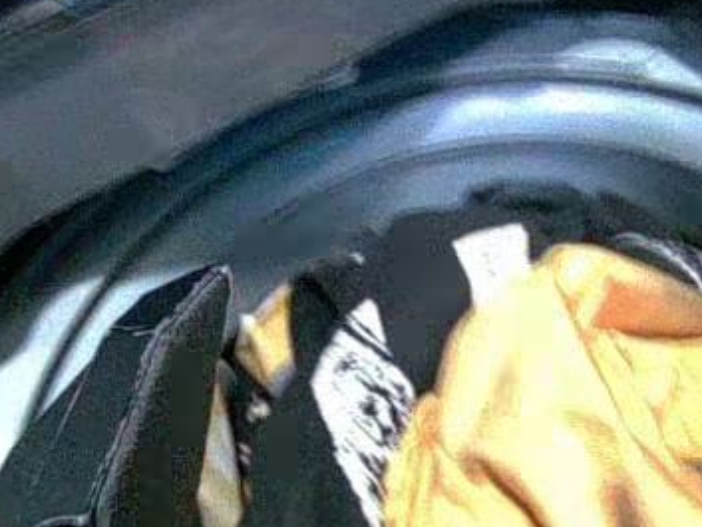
### In this image, which is closer: the surface at [597, 526] or the surface at [657, 88]?
the surface at [597, 526]

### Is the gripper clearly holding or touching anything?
It isn't clear from the photo whether the gripper is holding or touching anything.

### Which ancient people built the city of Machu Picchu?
The Inca built Machu Picchu.

### Let me check the distance from the surface at [657, 88] to the spot at pixel [581, 454].
22.9 centimetres

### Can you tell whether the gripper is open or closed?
No, it isn't clear

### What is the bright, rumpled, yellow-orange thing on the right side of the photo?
It looks like a piece of cloth or clothing.

### Using depth, how far is the surface at [366, 343] from the surface at [132, 120]?
12.8 centimetres

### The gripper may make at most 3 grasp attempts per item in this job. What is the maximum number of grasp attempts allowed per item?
At most 3 grasp attempts are allowed per item.

